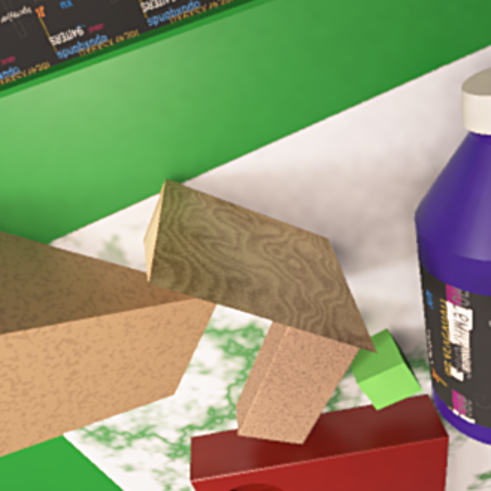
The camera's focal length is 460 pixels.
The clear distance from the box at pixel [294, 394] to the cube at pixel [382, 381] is 7 millimeters.
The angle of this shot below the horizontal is 58 deg.
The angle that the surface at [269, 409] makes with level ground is 0 deg.
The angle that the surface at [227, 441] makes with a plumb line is 0 deg.
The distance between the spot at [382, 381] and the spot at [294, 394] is 49 millimeters.
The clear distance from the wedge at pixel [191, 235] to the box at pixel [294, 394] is 5 millimeters.
